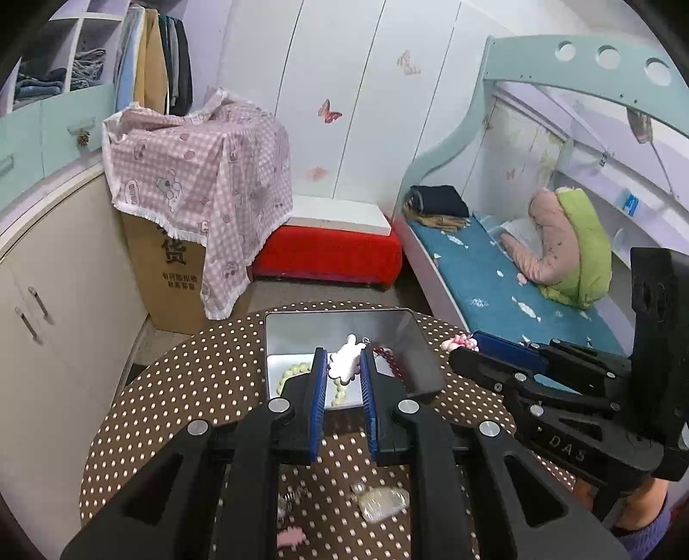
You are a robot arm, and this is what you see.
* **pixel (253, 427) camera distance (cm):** 6.8
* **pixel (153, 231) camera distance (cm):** 72.8
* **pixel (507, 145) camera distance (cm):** 130.4
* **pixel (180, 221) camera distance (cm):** 63.6
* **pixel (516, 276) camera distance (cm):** 116.3
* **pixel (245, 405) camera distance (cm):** 22.0
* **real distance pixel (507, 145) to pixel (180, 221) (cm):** 181.6
